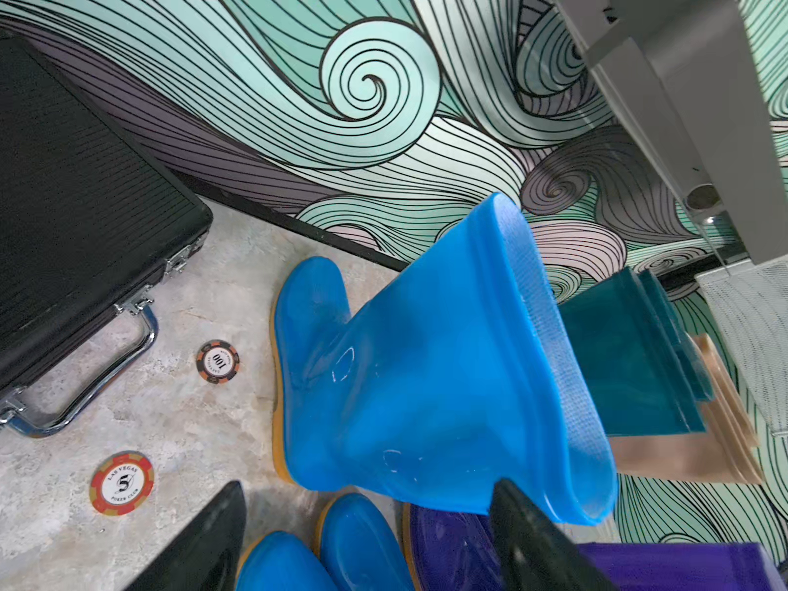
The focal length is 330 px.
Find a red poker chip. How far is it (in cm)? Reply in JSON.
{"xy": [124, 478], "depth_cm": 25.4}
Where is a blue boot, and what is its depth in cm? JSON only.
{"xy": [432, 397], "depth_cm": 18.6}
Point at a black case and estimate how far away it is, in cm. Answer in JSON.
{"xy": [48, 220], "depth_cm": 23.8}
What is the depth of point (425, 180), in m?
0.460
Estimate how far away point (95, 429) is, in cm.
25.7
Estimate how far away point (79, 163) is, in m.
0.265
